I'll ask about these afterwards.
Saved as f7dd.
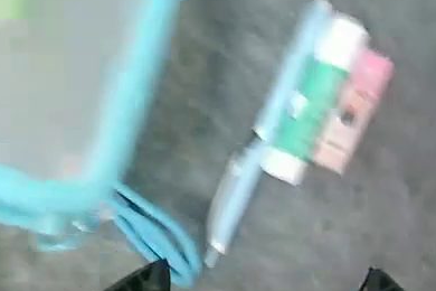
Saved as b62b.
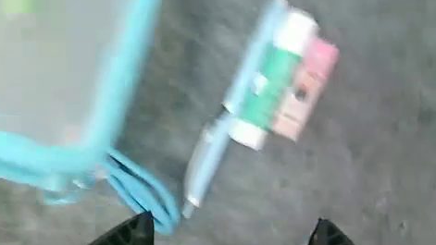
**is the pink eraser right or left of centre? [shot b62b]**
right

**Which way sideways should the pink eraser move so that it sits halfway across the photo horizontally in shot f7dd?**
left

